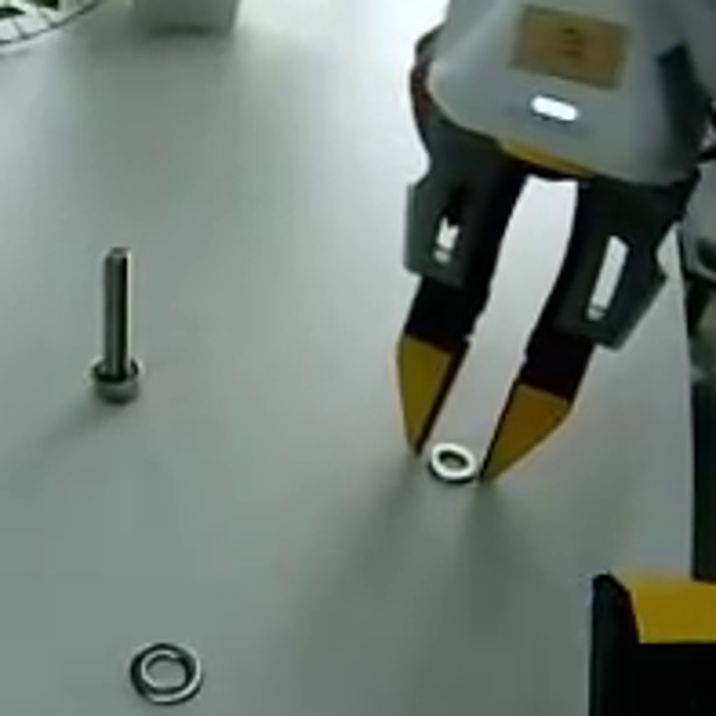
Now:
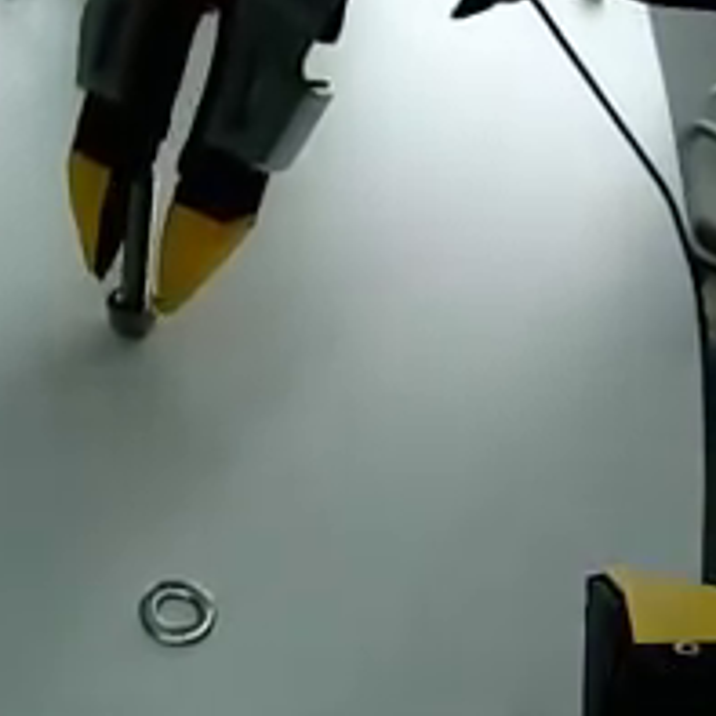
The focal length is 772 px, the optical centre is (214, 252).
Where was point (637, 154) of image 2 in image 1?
hidden
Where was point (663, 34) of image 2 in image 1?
hidden
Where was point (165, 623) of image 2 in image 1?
[154, 683]
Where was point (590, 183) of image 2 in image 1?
hidden
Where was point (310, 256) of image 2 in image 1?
[298, 313]
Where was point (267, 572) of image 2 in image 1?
[255, 631]
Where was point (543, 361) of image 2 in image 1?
hidden
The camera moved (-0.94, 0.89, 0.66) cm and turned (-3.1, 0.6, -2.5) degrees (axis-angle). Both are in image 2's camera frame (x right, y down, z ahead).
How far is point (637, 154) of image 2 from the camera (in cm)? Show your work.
Match in image 1: hidden, so can't triangulate
Depth by eye: about 55.1 cm
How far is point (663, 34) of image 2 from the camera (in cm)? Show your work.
Match in image 1: hidden, so can't triangulate
Depth by eye: about 191.0 cm
